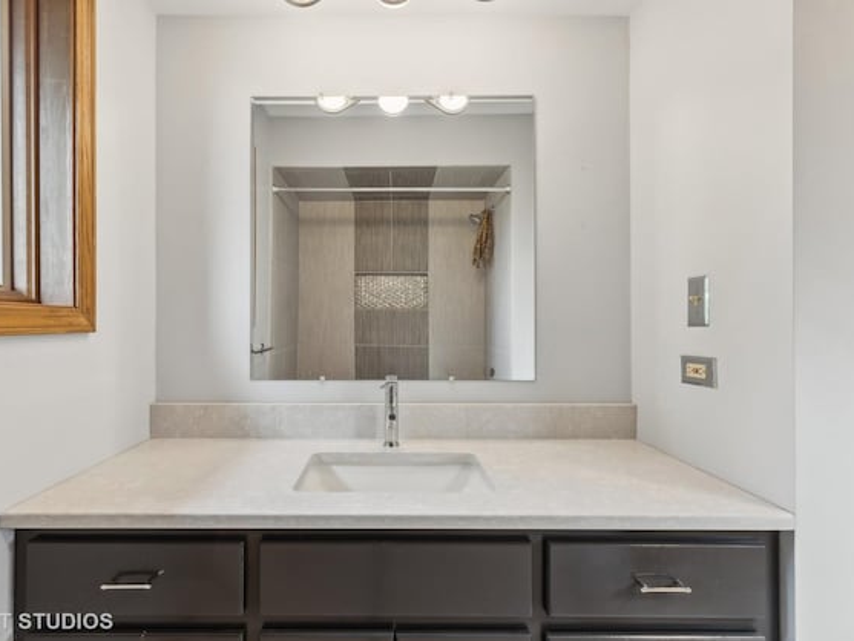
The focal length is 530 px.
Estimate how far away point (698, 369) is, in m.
1.36
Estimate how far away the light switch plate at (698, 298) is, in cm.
135.3
